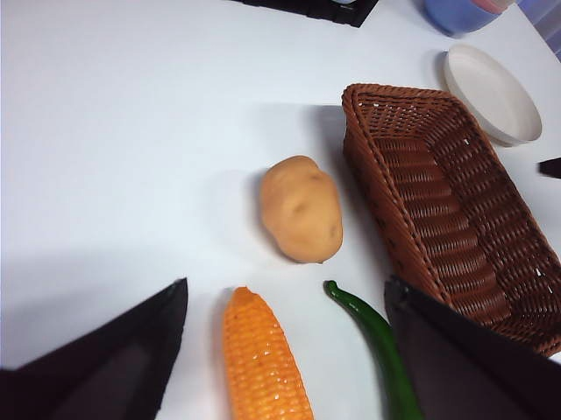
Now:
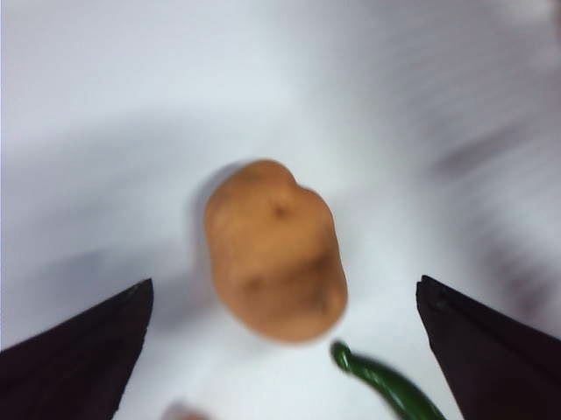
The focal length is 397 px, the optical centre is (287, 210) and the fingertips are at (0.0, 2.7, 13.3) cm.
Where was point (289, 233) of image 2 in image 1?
[319, 187]
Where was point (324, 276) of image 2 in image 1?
[335, 216]
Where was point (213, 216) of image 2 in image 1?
[273, 176]
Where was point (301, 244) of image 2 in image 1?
[325, 194]
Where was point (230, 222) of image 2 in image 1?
[286, 176]
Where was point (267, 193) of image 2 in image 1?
[306, 167]
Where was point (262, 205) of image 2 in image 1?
[304, 171]
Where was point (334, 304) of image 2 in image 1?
[338, 234]
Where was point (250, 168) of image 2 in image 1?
[295, 156]
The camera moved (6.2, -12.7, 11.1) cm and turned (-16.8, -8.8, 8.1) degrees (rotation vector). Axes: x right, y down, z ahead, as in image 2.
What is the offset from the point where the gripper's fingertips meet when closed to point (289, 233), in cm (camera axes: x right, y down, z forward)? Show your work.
Match in image 1: (319, 187)
Lens distortion: small
With the camera's turn undone = (319, 187) rotated by (16.8, 8.8, -8.1) degrees = (373, 53)
Shift in y = 53 - 233 = -180 px
Pixels from centre = 53 - 210 = -157 px
Depth = (focal length * move down - pixels from centre * move ahead) / shift = (397 * (-12.7) - (-157) * 11.1) / (-180) = (-5041.9 - (-1742.7)) / (-180) = -3299.2 / (-180) = 18.3 cm
Right of the camera = (x - centre x) * depth / focal length = (289 - 287) * 18.3 / 397 = 0.1 cm
Down from the camera = (y - centre y) * depth / focal length = (233 - 210) * 18.3 / 397 = 1.1 cm
From the fingertips = (right, down, depth) - fingertips = (0.1, 1.1, 18.3) - (0.0, 2.7, 13.3) = (0.1, -1.6, 5.0) cm
Would closing now pinch that exact spot? no
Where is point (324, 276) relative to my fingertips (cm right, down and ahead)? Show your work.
Match in image 1: (335, 216)
Lens distortion: small
With the camera's turn undone = (335, 216) rotated by (16.8, 8.8, -8.1) degrees = (394, 83)
Shift in y = 83 - 276 = -193 px
Pixels from centre = 83 - 210 = -127 px
Depth = (focal length * move down - pixels from centre * move ahead) / shift = (397 * (-12.7) - (-127) * 11.1) / (-193) = (-5041.9 - (-1409.7)) / (-193) = -3632.2 / (-193) = 18.8 cm
Right of the camera = (x - centre x) * depth / focal length = (324 - 287) * 18.8 / 397 = 1.8 cm
Down from the camera = (y - centre y) * depth / focal length = (276 - 210) * 18.8 / 397 = 3.1 cm
From the fingertips = (right, down, depth) - fingertips = (1.8, 3.1, 18.8) - (0.0, 2.7, 13.3) = (1.8, 0.4, 5.5) cm
Would closing now pinch that exact spot? no
